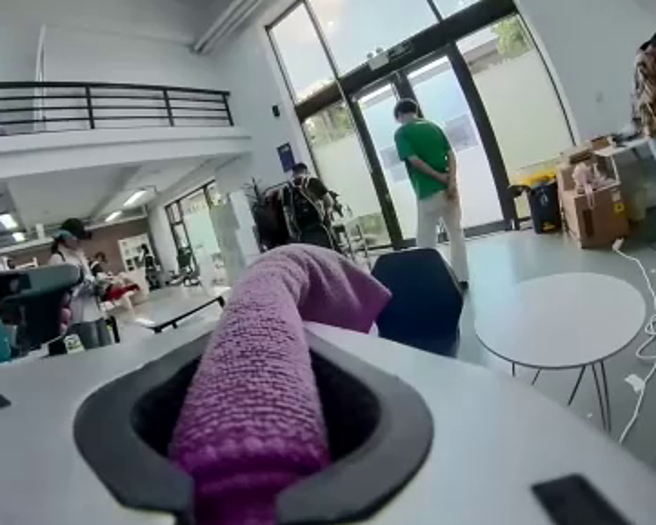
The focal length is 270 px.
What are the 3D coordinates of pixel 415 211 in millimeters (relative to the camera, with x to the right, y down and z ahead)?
(1229, -667, 3830)

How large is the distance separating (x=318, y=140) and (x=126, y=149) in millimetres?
2927

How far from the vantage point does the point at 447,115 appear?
3.095m

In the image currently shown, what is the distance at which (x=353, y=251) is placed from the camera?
335.7 cm

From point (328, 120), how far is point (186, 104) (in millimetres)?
2430

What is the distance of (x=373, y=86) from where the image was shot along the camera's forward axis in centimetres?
334.6

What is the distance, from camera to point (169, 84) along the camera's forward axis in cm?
327.8

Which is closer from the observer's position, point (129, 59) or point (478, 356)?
point (478, 356)

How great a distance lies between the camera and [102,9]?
2.056 meters

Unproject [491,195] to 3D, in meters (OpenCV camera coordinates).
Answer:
(2.071, -0.728, 3.261)

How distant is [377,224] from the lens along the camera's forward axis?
13.737 feet

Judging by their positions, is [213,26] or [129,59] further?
[213,26]

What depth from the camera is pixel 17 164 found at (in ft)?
5.196

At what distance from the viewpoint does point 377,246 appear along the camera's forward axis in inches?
170.27

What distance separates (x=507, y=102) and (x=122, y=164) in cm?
484.5

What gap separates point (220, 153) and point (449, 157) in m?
3.407

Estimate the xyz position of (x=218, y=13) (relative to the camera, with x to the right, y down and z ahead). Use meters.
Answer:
(-1.838, -4.528, 3.388)

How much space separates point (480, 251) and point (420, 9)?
3082 millimetres

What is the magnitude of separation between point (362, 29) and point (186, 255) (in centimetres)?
548.0

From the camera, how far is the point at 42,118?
1851mm

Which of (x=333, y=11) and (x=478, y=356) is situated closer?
(x=478, y=356)
